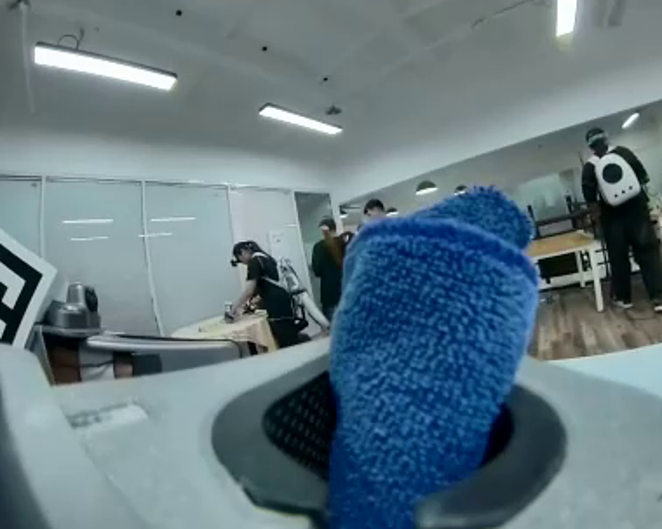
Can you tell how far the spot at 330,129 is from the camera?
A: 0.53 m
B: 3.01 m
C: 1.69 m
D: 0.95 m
B

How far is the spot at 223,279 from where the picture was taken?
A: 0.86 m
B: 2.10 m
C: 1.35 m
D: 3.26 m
D

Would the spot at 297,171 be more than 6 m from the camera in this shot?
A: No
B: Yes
A

